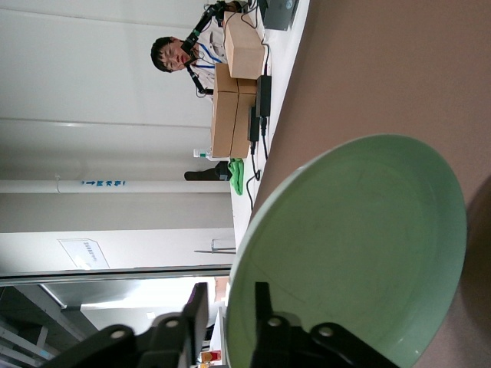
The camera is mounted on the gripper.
1. What vertical correction in the tool frame aligns the tool tip with the green plate at (355, 243), in cm?
Up by 2.6 centimeters
2. What is the forward (approach-axis) distance from the jaw tips to the green plate at (355, 243), in cm?
Roughly 2.1 centimeters
3. Is the green plate at (355, 243) to your left, gripper-wise?
No
